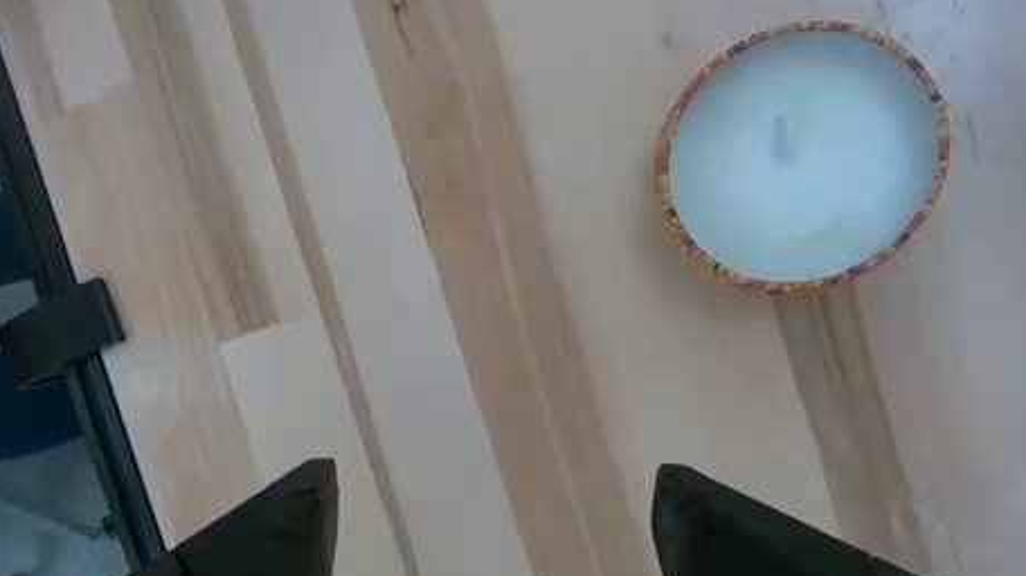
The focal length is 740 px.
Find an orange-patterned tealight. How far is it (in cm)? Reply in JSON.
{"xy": [806, 156], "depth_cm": 17.1}
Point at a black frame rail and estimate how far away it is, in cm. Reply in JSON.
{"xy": [46, 298], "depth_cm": 28.7}
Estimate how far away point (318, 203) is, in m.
0.245
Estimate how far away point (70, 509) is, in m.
1.406
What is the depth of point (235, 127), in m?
0.252
